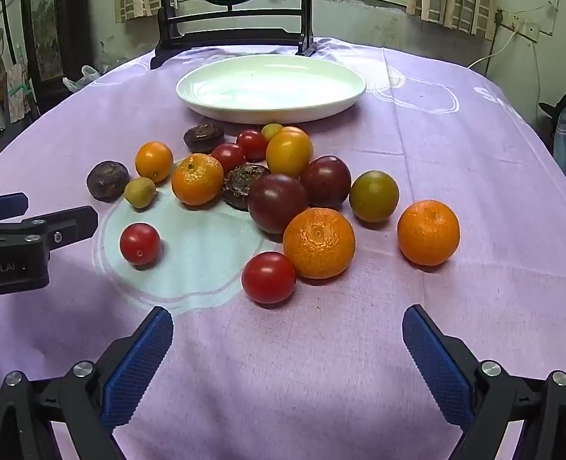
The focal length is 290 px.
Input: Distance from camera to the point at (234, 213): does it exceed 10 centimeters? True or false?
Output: True.
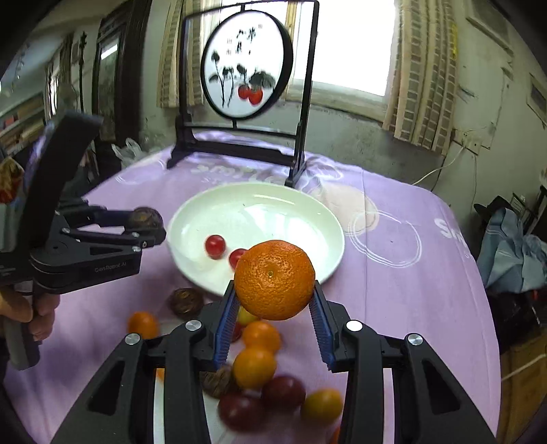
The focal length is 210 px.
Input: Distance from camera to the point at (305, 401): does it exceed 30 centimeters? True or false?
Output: False.
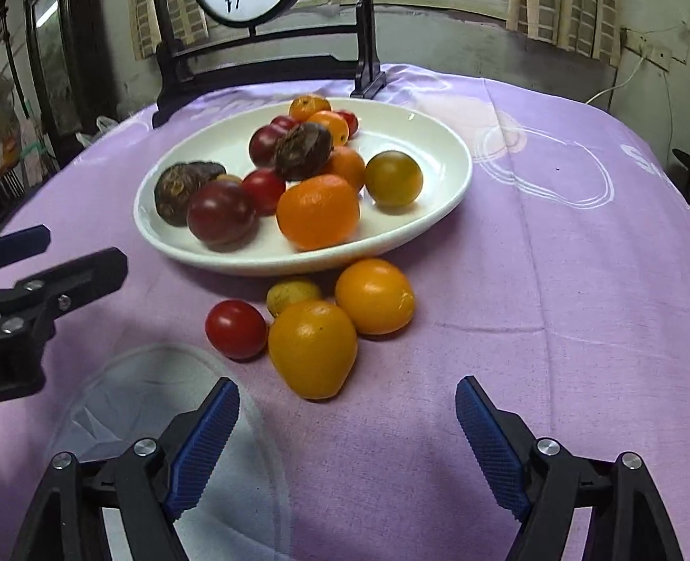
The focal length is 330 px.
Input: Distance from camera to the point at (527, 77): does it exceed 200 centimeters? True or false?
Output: False.
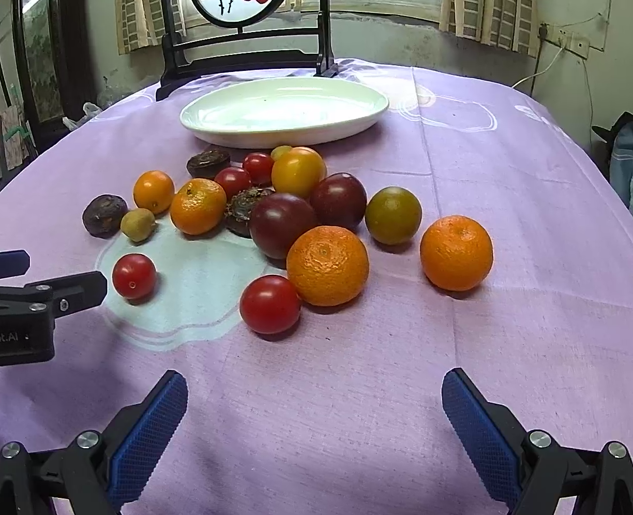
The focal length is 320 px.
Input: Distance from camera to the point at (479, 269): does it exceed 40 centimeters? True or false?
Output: False.
